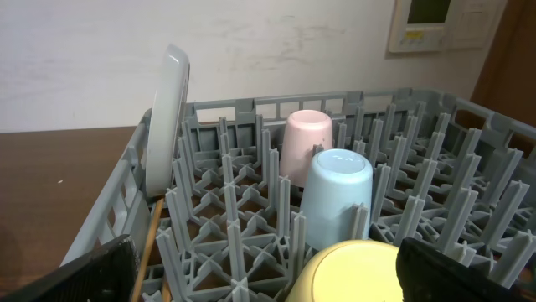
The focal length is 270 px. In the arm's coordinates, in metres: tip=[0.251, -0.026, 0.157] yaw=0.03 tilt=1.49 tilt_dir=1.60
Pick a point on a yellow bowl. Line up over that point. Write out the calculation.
Yellow bowl: pixel (348, 273)
Spot straight below the gripper: below the picture
Error right in the picture ≈ 0.051 m
Error up in the picture ≈ 0.047 m
Picture right, in the arm's axes = (cos(yaw), sin(yaw)) = (cos(0.03), sin(0.03)) = (1.000, 0.030)
Picture up, in the arm's axes = (-sin(yaw), cos(yaw)) = (-0.030, 1.000)
Move = error right × picture right + error up × picture up = 0.051 × (1.000, 0.030) + 0.047 × (-0.030, 1.000) = (0.050, 0.049) m
Target = tip + move = (0.251, -0.026) + (0.050, 0.049) = (0.301, 0.023) m
Distance to move = √(0.050² + 0.049²) = 0.070 m
Lined up to begin with (within 0.02 m)? 0.070 ≥ 0.02, so no
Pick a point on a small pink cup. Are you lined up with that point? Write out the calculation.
Small pink cup: pixel (310, 124)
Spot straight below the gripper: below the picture
Error right in the picture ≈ 0.052 m
Error up in the picture ≈ 0.239 m
Picture right, in the arm's axes = (cos(yaw), sin(yaw)) = (cos(0.03), sin(0.03)) = (1.000, 0.030)
Picture up, in the arm's axes = (-sin(yaw), cos(yaw)) = (-0.030, 1.000)
Move = error right × picture right + error up × picture up = 0.052 × (1.000, 0.030) + 0.239 × (-0.030, 1.000) = (0.045, 0.241) m
Target = tip + move = (0.251, -0.026) + (0.045, 0.241) = (0.296, 0.215) m
Distance to move = √(0.045² + 0.241²) = 0.245 m
Lined up (within 0.02 m)? 0.245 ≥ 0.02, so no
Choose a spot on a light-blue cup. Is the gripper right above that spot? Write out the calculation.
Light-blue cup: pixel (339, 176)
Spot straight below the gripper: below the picture
Error right in the picture ≈ 0.063 m
Error up in the picture ≈ 0.129 m
Picture right, in the arm's axes = (cos(yaw), sin(yaw)) = (cos(0.03), sin(0.03)) = (1.000, 0.030)
Picture up, in the arm's axes = (-sin(yaw), cos(yaw)) = (-0.030, 1.000)
Move = error right × picture right + error up × picture up = 0.063 × (1.000, 0.030) + 0.129 × (-0.030, 1.000) = (0.059, 0.131) m
Target = tip + move = (0.251, -0.026) + (0.059, 0.131) = (0.310, 0.105) m
Distance to move = √(0.059² + 0.131²) = 0.144 m
Lined up (within 0.02 m)? 0.144 ≥ 0.02, so no
